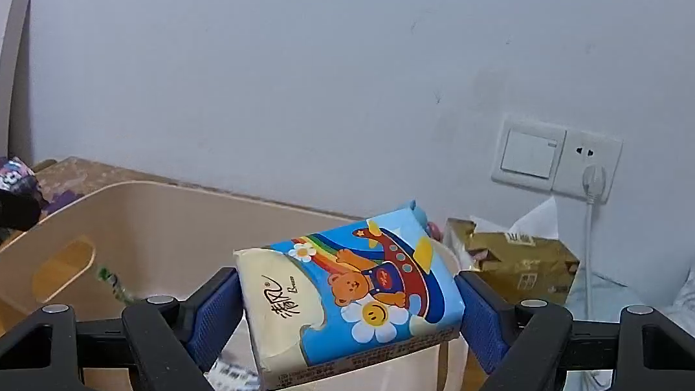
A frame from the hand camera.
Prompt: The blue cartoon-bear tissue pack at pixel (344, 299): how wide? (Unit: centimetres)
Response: 5.7 cm

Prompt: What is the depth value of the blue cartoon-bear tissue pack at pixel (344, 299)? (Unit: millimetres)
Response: 126 mm

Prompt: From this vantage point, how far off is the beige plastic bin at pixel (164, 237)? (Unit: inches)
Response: 16.2 in

